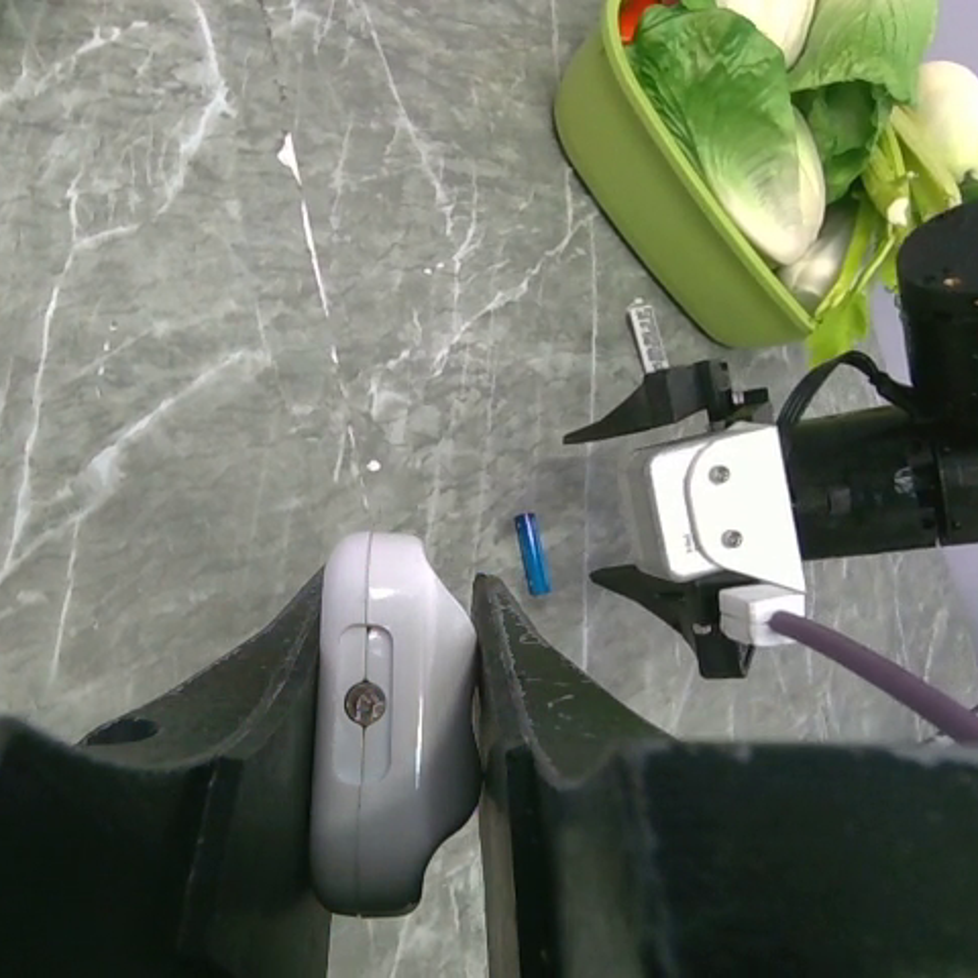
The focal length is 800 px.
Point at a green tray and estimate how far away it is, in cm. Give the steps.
Location: (646, 184)
Edge pixels: (578, 53), (754, 346)
Span in pixels = √((754 - 578)² + (346 - 53)²) = 342 px
True span ≈ 22.4 cm
Depth = focal length × true span / span in pixels = 800 × 22.4 / 342 = 52.4 cm
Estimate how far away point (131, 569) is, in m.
0.30
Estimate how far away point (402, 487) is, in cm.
38.7
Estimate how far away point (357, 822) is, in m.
0.10
